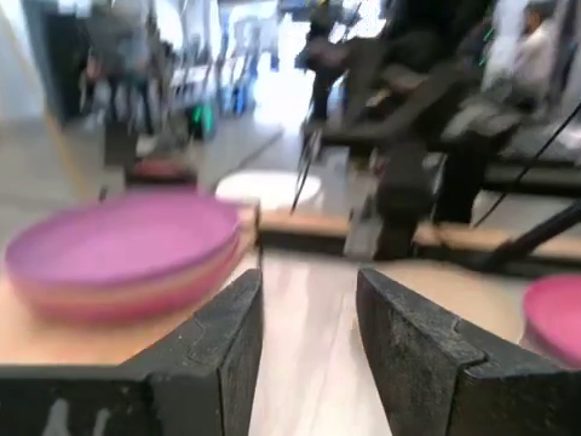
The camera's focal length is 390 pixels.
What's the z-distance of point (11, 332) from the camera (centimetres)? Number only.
27.9
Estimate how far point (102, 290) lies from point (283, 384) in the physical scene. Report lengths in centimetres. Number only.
23.3
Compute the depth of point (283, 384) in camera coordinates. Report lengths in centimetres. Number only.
41.7
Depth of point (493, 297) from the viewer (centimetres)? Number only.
50.5
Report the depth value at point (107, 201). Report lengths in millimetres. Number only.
393
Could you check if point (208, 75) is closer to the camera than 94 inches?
No.
